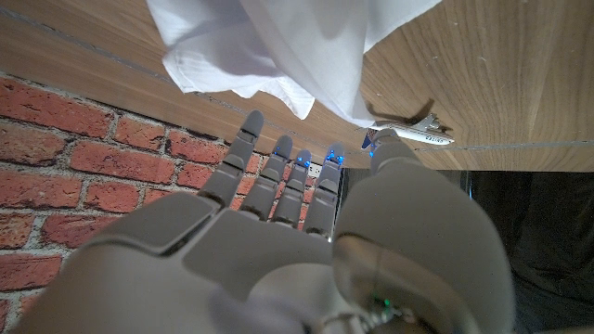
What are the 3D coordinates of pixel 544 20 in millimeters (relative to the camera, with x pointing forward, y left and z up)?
(128, -150, 87)

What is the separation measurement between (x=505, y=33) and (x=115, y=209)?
0.642 metres

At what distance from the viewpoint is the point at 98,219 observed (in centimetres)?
43.1

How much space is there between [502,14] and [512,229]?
5.031 ft

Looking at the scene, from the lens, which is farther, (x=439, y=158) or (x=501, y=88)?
(x=439, y=158)

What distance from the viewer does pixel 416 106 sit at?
251 millimetres

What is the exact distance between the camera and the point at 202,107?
0.365m

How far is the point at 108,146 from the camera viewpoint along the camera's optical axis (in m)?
0.438

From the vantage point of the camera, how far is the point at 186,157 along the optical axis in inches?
21.46

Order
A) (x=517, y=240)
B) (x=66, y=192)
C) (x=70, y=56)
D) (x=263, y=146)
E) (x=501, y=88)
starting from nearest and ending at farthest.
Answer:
(x=501, y=88) < (x=70, y=56) < (x=66, y=192) < (x=263, y=146) < (x=517, y=240)

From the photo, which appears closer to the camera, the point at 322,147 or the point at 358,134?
the point at 358,134

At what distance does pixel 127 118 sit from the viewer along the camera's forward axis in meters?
0.460

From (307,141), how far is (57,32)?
0.390 meters

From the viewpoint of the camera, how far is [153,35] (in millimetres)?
195

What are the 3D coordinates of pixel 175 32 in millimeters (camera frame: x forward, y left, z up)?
(179, 108, 113)

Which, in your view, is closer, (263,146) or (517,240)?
(263,146)

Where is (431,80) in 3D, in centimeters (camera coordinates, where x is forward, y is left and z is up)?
(19.9, -12.6, 8.4)

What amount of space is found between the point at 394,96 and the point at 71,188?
1.933 ft

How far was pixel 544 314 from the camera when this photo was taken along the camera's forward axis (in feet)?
2.985

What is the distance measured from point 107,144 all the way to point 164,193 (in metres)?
0.146

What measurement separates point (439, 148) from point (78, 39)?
540mm

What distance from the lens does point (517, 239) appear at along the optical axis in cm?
111.3

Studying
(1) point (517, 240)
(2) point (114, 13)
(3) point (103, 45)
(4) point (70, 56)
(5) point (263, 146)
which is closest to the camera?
(2) point (114, 13)
